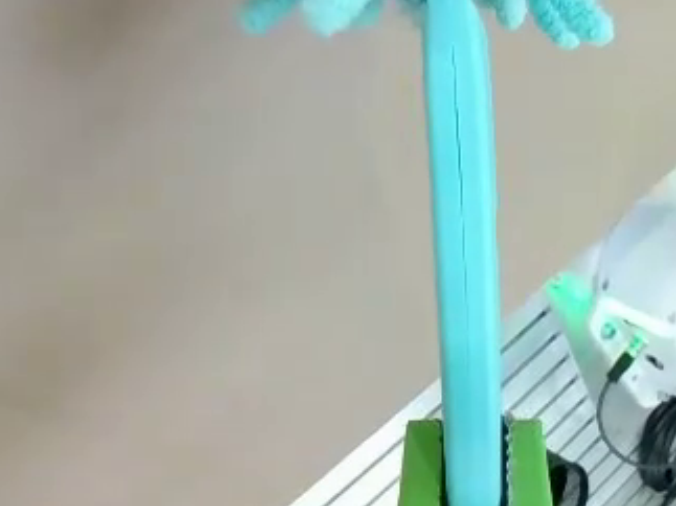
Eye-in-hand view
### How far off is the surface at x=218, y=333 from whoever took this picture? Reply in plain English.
The surface at x=218, y=333 lies at roughly 36.9 centimetres from the camera.

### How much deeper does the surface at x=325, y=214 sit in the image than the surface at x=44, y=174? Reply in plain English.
Relative to the camera, the surface at x=325, y=214 is deeper than the surface at x=44, y=174 by 6.7 centimetres.

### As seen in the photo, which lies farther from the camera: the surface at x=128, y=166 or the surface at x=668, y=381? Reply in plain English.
Of the surface at x=128, y=166 and the surface at x=668, y=381, the one sitting further away is the surface at x=668, y=381.

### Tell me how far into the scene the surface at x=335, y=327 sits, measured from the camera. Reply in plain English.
Along the camera's viewing axis, the surface at x=335, y=327 is 39.7 centimetres out.

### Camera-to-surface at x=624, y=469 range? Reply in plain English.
Seen from the camera, the surface at x=624, y=469 lies at a depth of 78.4 centimetres.

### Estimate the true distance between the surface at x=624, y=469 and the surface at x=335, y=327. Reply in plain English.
The straight-line distance between the surface at x=624, y=469 and the surface at x=335, y=327 is 54.3 centimetres.

